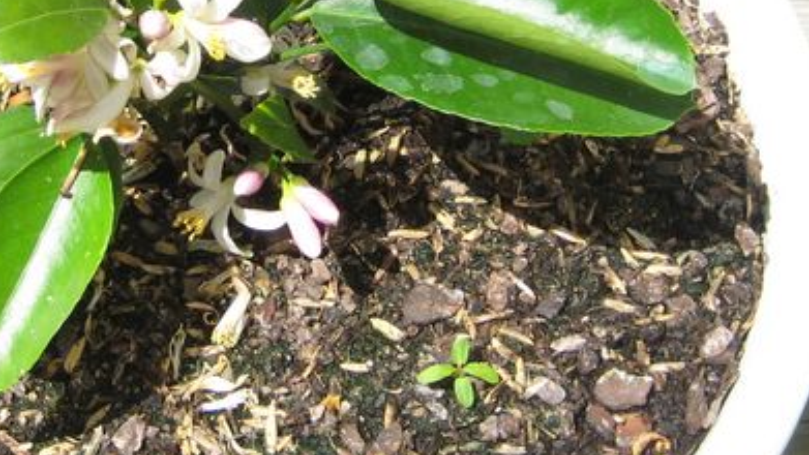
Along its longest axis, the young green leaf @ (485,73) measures 10.2 centimetres.
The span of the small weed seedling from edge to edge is 2.5 centimetres.
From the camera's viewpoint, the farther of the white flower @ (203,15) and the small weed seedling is the small weed seedling.
